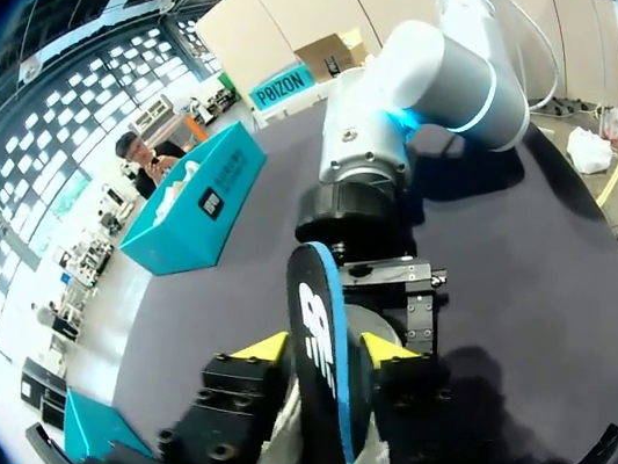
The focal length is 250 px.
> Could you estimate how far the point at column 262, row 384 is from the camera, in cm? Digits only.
7.7
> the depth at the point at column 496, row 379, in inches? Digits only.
5.3
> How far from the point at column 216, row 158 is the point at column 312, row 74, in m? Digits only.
1.068
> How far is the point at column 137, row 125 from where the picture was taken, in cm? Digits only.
226.0
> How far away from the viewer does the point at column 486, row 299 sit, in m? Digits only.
0.186
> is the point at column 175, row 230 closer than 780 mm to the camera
yes
